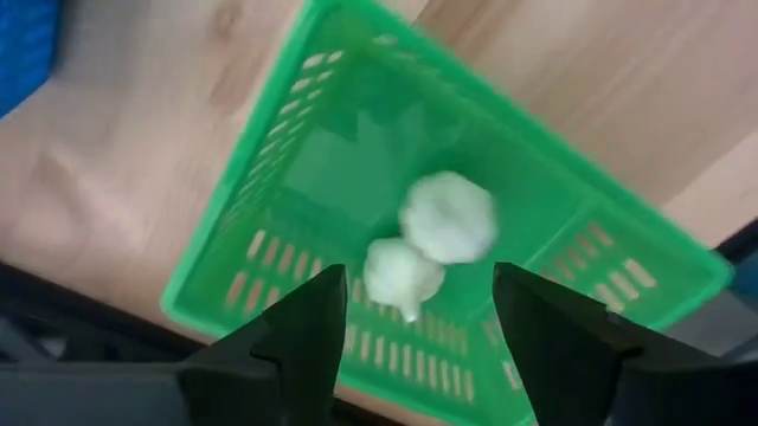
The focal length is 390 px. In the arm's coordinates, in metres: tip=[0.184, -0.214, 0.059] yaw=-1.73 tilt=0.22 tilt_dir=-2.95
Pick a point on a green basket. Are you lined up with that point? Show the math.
Green basket: pixel (377, 116)
Spot straight below the gripper: (399, 201)
Error right in the image: about -0.008 m
Error up in the image: about 0.029 m
Image right, in the arm's axes = (cos(yaw), sin(yaw)) = (cos(-1.73), sin(-1.73)) = (-0.159, -0.987)
Image up, in the arm's axes = (-sin(yaw), cos(yaw)) = (0.987, -0.159)
Move = error right * image right + error up * image up = -0.008 * (-0.159, -0.987) + 0.029 * (0.987, -0.159) = (0.030, 0.003) m
Goal = tip + move = (0.184, -0.214) + (0.030, 0.003) = (0.214, -0.211) m
Length of the move = sqrt(0.030^2 + 0.003^2) = 0.030 m
Lined up (within 0.02 m)? 0.030 >= 0.02, so no
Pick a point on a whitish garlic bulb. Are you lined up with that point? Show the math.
Whitish garlic bulb: pixel (404, 278)
Spot straight below the gripper: (399, 201)
Error right in the image: about 0.002 m
Error up in the image: about -0.029 m
Image right, in the arm's axes = (cos(yaw), sin(yaw)) = (cos(-1.73), sin(-1.73)) = (-0.159, -0.987)
Image up, in the arm's axes = (-sin(yaw), cos(yaw)) = (0.987, -0.159)
Move = error right * image right + error up * image up = 0.002 * (-0.159, -0.987) + (-0.029) * (0.987, -0.159) = (-0.029, 0.003) m
Goal = tip + move = (0.184, -0.214) + (-0.029, 0.003) = (0.155, -0.211) m
Length of the move = sqrt((-0.029)^2 + 0.003^2) = 0.029 m
Lined up (within 0.02 m)? 0.029 >= 0.02, so no
